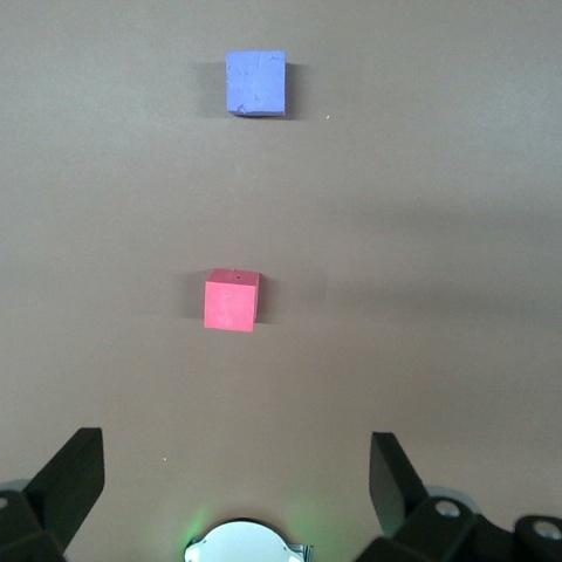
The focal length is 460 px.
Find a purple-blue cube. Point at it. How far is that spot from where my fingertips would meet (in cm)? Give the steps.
Where the fingertips would meet: at (237, 457), depth ≈ 16.4 cm
Purple-blue cube: at (255, 73), depth ≈ 46.8 cm
Forward = object depth - fingertip depth = 46.8 - 16.4 = 30.4 cm
Right of the fingertips ≈ 0.0 cm
Down from the fingertips ≈ -28.3 cm
Straight-line distance = sqrt(forward^2 + right^2 + down^2) = sqrt(30.4^2 + 0.0^2 + (-28.3)^2) = 41.5 cm
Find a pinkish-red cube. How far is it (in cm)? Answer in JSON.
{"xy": [232, 289], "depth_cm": 53.6}
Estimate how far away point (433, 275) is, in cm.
57.9
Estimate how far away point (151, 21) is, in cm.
51.2
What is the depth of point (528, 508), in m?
0.673
